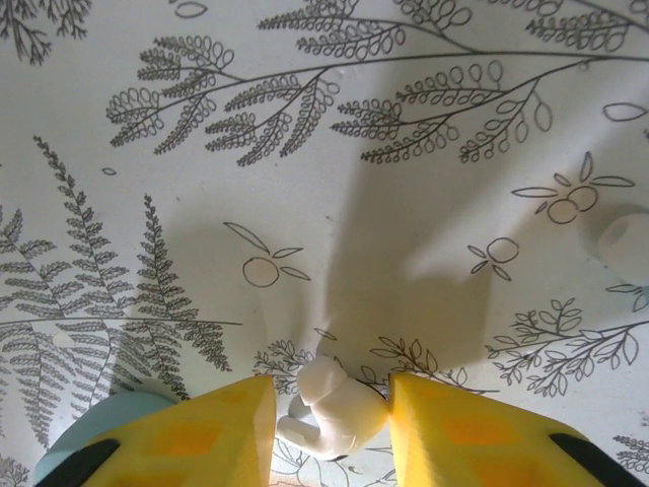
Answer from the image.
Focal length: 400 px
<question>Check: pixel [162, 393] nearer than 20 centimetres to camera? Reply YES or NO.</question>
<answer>YES</answer>
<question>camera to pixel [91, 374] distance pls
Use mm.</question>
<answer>Estimated at 117 millimetres.</answer>
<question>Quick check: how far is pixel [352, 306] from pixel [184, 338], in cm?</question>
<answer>approx 4.7 centimetres</answer>
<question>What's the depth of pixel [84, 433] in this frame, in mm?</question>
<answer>Approximately 98 millimetres.</answer>
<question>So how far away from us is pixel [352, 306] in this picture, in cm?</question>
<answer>About 9.1 centimetres from the camera.</answer>
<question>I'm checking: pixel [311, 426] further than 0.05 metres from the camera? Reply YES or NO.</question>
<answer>YES</answer>
